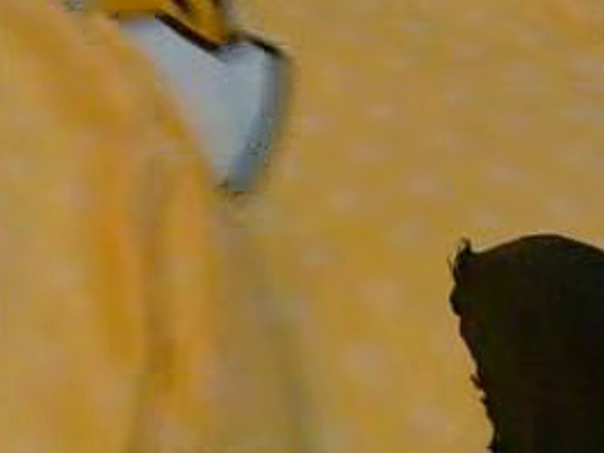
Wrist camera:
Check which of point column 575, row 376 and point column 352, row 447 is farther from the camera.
point column 352, row 447
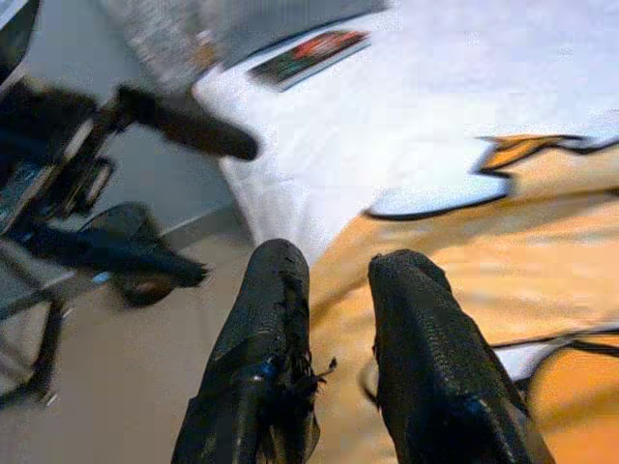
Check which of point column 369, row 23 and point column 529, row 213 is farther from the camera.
point column 369, row 23
